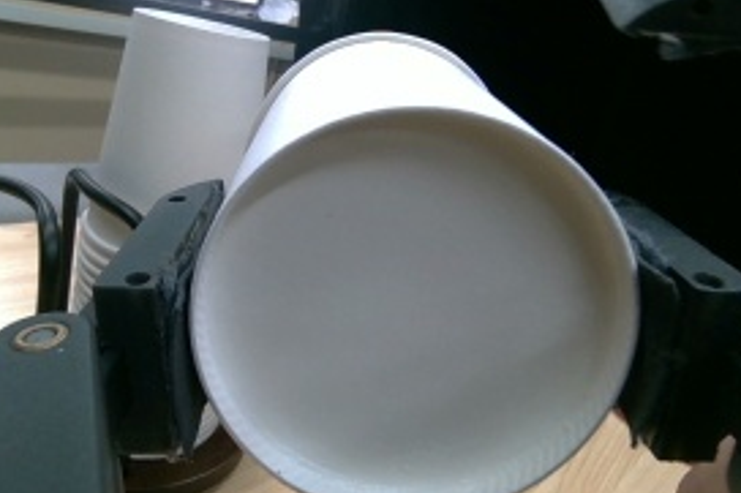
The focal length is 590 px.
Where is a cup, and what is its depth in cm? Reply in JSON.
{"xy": [410, 300], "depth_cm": 8.0}
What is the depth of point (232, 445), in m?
0.284
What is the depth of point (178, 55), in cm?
21.2
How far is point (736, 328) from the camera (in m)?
0.072
